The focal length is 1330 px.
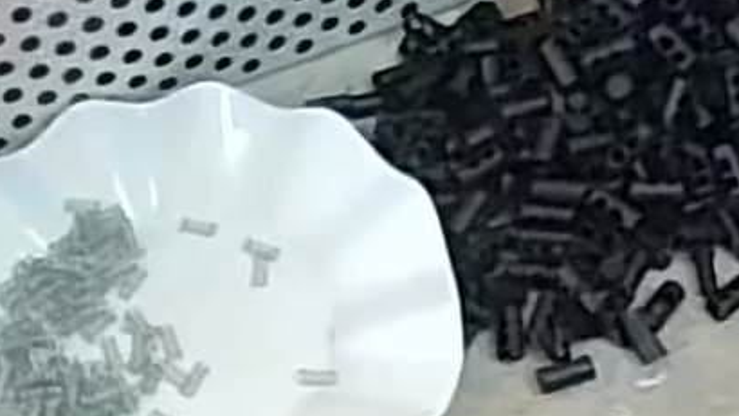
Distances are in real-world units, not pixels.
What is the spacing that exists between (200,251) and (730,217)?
18.5cm

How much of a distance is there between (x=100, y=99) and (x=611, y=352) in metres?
0.205

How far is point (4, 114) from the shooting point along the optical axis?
475mm

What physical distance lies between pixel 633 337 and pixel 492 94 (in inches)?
3.95

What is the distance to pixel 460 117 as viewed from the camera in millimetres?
485

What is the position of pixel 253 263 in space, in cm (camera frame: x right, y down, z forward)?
(-4.1, 2.0, 46.9)

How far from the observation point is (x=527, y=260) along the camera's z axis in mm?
460

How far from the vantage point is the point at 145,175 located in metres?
0.486

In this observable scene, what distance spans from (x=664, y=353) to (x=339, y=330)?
10.8cm

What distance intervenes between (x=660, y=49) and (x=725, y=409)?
0.124 m

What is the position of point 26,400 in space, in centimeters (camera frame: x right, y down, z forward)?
(-11.3, 6.3, 42.8)

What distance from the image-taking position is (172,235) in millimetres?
477

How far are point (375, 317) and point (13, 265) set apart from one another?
129 mm

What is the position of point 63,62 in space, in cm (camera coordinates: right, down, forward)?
(-10.8, -5.2, 47.0)

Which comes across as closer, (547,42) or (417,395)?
(417,395)

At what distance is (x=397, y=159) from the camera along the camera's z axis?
0.482 meters

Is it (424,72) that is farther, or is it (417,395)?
(424,72)

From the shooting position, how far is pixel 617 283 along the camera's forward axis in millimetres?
456

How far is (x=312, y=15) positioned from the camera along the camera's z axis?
0.509m

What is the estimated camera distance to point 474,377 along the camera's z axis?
0.443 metres

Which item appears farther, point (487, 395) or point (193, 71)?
point (193, 71)
